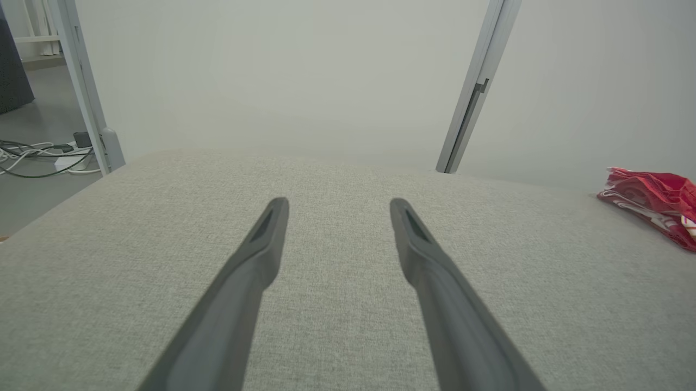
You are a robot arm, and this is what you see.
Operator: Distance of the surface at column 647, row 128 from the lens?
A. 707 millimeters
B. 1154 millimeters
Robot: A. 707 millimeters
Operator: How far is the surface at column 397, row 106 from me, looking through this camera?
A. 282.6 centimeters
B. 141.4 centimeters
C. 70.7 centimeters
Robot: C. 70.7 centimeters
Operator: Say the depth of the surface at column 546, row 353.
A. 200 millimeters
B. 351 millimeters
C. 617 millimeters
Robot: A. 200 millimeters
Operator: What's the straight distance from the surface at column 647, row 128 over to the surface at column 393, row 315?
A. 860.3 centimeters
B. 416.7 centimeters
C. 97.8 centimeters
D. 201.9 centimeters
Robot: C. 97.8 centimeters
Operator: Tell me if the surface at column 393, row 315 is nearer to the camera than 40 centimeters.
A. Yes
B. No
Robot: A. Yes
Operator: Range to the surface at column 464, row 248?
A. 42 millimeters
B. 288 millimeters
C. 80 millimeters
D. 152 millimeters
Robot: B. 288 millimeters
